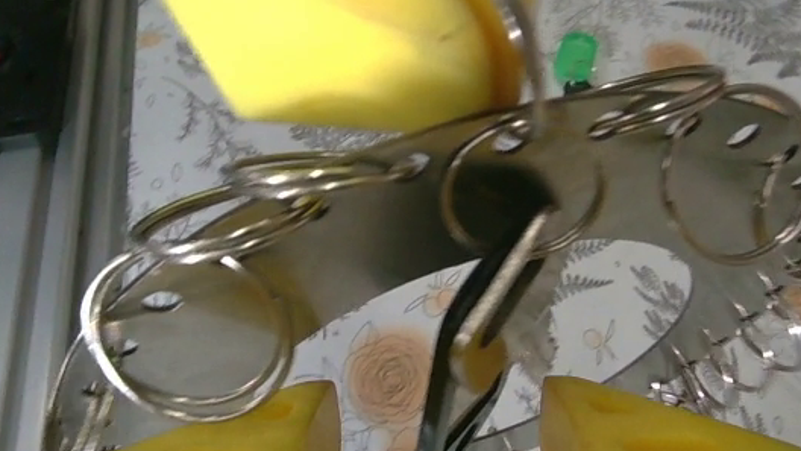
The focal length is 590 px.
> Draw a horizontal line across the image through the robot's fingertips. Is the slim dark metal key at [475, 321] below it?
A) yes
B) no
B
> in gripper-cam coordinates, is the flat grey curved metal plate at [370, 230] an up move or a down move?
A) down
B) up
B
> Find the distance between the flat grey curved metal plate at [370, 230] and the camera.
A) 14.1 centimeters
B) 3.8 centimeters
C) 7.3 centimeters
C
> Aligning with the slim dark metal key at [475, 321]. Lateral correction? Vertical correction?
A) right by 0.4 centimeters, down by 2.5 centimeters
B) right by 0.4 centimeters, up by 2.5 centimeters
B
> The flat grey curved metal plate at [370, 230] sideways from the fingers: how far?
left by 0.9 centimeters
